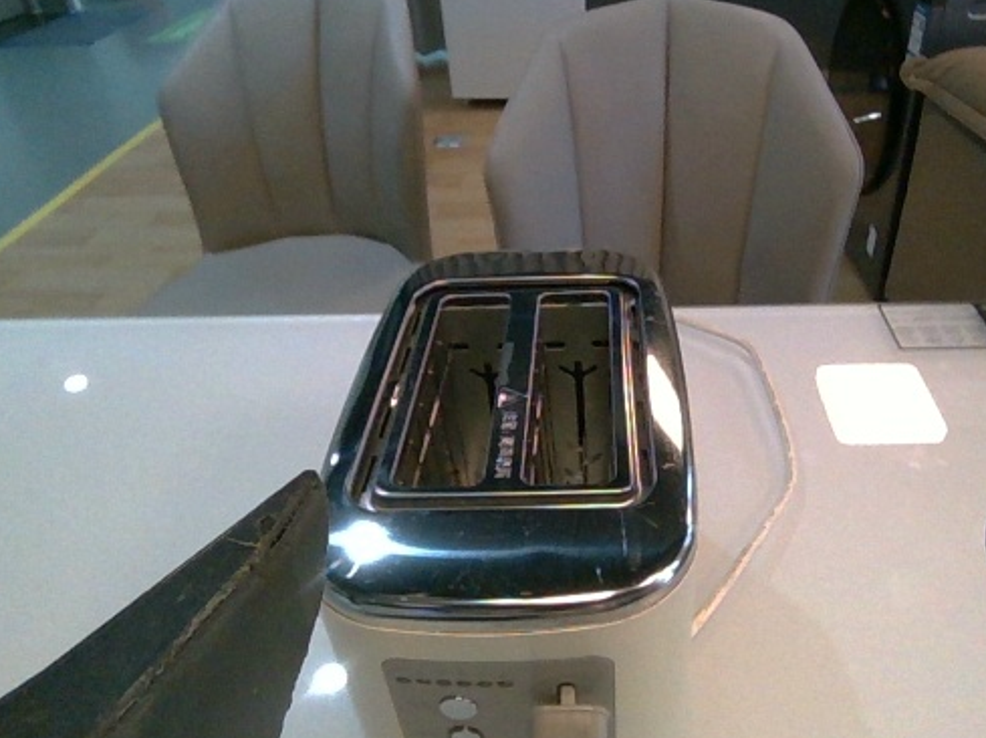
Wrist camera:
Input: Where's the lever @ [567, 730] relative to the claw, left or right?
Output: From what I can see, left.
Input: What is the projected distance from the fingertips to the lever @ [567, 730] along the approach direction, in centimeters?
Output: About 10.2cm along the axis.
